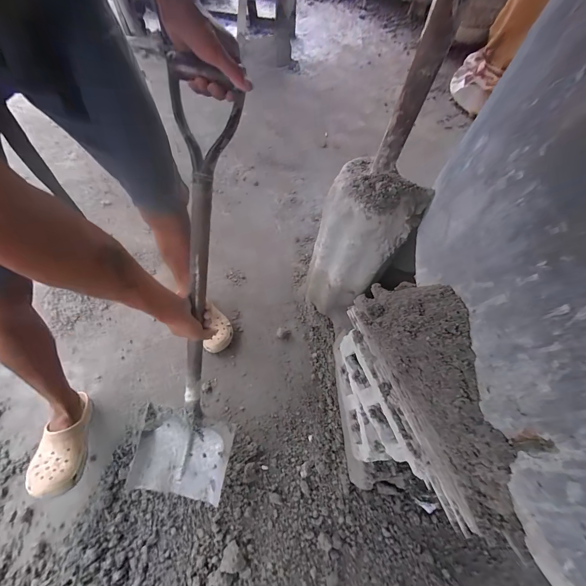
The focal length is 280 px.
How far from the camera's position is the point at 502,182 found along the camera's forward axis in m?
0.340

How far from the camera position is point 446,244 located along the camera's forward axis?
454mm

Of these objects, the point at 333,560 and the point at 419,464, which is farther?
the point at 333,560

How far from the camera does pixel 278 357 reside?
0.996 meters

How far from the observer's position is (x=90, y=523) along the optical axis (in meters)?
0.732

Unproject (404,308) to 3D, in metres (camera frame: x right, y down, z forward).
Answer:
(0.182, 0.026, 0.463)

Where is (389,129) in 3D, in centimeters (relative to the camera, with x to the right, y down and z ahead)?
(17.1, -28.9, 50.2)

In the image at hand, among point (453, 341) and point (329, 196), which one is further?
point (329, 196)

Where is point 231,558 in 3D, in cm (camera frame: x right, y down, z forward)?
(-15.5, 67.5, 72.3)

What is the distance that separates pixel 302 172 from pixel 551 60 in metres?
1.258

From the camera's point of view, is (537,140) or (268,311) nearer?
(537,140)

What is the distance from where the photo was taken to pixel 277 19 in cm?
185.7

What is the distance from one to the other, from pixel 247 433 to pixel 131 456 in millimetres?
334

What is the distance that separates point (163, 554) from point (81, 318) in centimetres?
77.2

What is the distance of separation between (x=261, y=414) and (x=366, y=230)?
649mm

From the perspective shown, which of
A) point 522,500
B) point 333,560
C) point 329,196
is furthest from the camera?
point 333,560

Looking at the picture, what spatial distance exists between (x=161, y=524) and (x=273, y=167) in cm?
149.4

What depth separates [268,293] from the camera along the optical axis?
3.701 ft

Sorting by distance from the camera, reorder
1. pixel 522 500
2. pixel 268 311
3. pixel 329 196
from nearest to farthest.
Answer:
1. pixel 522 500
2. pixel 329 196
3. pixel 268 311

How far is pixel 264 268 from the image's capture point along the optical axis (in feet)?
3.903

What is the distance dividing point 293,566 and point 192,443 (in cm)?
41.8

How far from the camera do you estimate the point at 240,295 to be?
3.613ft

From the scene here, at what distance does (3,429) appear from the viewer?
83.9 cm
